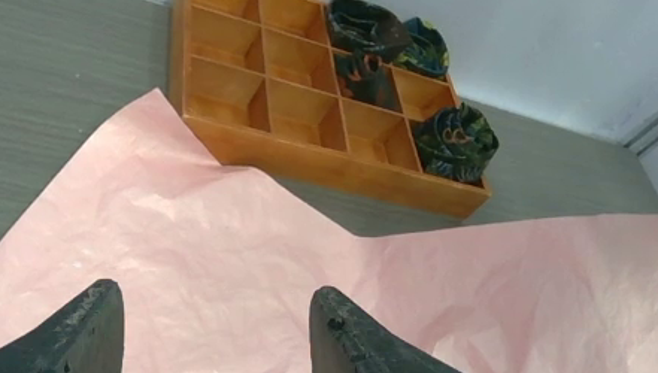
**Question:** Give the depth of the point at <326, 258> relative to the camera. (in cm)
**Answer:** 60.2 cm

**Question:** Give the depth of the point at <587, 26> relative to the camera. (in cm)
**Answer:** 89.8 cm

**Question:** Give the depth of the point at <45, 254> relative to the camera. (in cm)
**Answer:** 46.0 cm

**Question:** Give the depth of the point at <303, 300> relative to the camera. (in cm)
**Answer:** 56.0 cm

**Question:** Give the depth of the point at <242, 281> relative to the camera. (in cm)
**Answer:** 53.9 cm

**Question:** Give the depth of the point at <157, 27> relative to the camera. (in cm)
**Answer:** 69.8 cm

